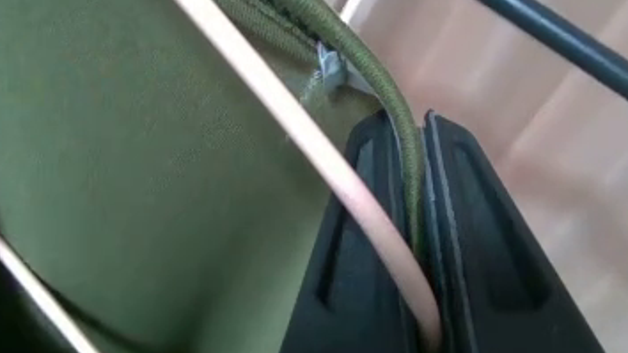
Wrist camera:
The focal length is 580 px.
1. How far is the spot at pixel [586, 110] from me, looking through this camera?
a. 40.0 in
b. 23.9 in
b
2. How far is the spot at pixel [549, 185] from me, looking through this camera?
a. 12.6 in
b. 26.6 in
b
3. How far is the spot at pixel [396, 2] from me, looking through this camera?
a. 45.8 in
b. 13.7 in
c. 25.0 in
c
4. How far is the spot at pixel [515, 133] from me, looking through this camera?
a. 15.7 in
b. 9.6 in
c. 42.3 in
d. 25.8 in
d
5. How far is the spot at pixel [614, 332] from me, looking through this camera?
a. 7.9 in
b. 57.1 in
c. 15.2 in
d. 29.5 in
d
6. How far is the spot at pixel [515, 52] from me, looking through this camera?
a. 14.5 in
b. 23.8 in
b
